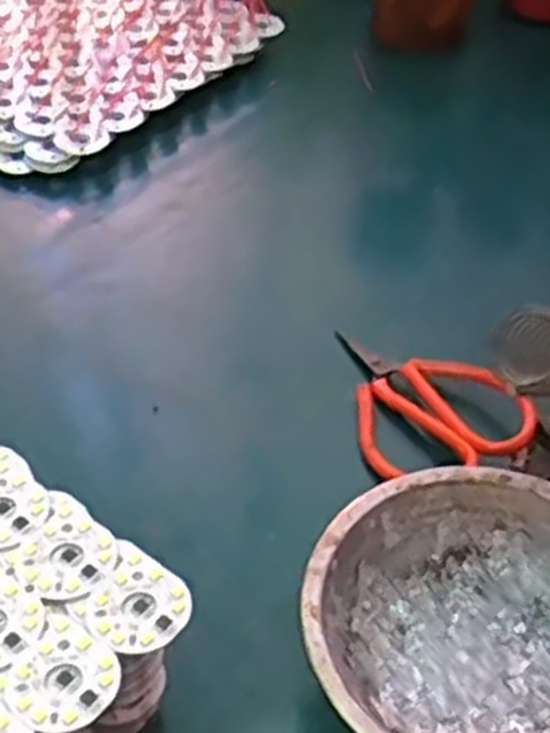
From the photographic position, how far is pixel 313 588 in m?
0.336

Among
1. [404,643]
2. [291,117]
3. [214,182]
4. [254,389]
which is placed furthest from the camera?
[291,117]

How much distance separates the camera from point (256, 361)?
0.481m

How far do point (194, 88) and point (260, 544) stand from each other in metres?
0.349

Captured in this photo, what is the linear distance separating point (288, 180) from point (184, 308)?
0.469ft

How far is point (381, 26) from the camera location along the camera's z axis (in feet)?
2.311

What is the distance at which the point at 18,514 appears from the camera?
32.2 centimetres

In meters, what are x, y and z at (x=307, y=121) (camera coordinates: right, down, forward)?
(0.023, -0.167, 0.674)

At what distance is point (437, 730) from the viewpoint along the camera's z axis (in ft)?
1.089

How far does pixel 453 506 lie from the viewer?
1.236 ft

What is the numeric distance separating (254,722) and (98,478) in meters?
0.132

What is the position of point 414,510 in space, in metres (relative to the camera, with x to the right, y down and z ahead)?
(0.055, 0.056, 0.374)

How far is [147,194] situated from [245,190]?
0.190 feet

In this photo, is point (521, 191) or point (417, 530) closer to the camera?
point (417, 530)

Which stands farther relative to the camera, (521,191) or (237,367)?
(521,191)

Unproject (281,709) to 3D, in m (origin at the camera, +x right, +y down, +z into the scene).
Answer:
(0.003, 0.123, 0.346)

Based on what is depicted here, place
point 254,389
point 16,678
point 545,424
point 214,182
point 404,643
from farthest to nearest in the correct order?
point 214,182 > point 254,389 > point 545,424 > point 404,643 > point 16,678

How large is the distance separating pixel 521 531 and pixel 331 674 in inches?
4.22

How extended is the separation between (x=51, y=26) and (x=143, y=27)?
0.195 feet

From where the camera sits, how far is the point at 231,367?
0.479 metres

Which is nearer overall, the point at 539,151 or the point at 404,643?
the point at 404,643

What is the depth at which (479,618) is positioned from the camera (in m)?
0.366

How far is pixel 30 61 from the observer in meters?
0.635
